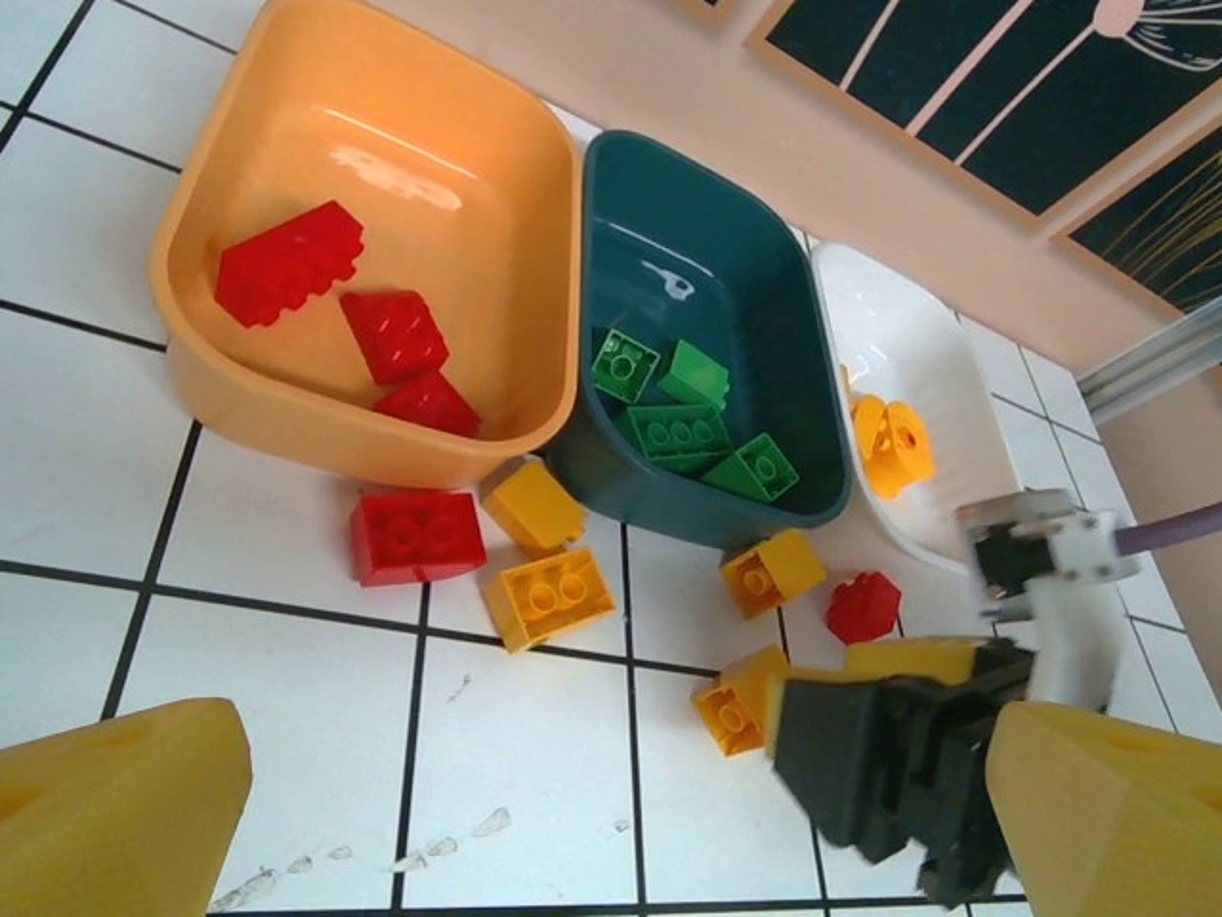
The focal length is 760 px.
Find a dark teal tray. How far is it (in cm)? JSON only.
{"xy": [673, 228], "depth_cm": 49.9}
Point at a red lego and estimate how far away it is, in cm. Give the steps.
Pixel: (294, 258)
Edges: (219, 301), (362, 229)
Apparent size = sqrt((362 - 219)**2 + (301 - 229)**2) = 160 px
Physical size ~ 7.0 cm
Distance = focal length * physical size / apparent size = 760 * 7.0 / 160 = 33.2 cm
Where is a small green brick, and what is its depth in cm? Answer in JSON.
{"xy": [625, 363], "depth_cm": 41.7}
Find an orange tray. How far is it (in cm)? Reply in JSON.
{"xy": [346, 106], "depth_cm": 40.4}
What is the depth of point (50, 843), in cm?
6.3
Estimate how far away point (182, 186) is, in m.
0.269
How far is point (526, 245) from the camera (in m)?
0.421
